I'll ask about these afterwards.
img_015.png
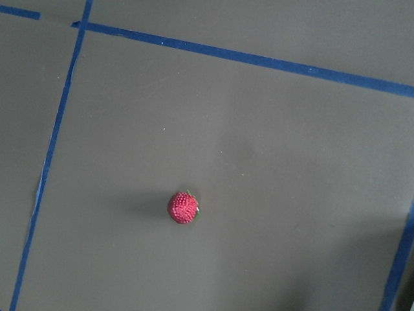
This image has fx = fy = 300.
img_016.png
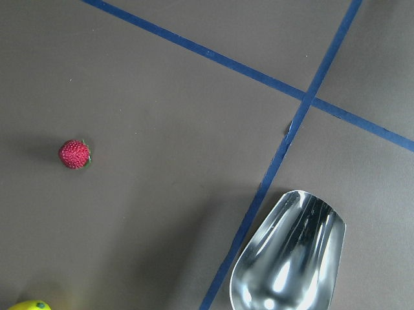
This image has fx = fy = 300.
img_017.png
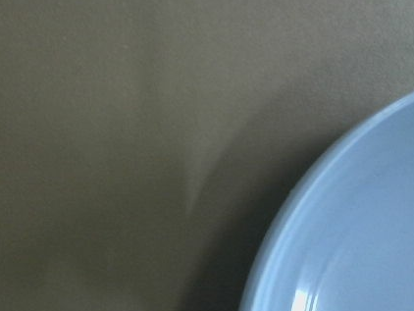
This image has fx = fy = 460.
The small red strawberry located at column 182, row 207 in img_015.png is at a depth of 297 mm.
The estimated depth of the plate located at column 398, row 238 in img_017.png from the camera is 184 mm.
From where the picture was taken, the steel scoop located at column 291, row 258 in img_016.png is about 301 mm away.
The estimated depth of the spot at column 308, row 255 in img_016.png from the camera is 301 mm.
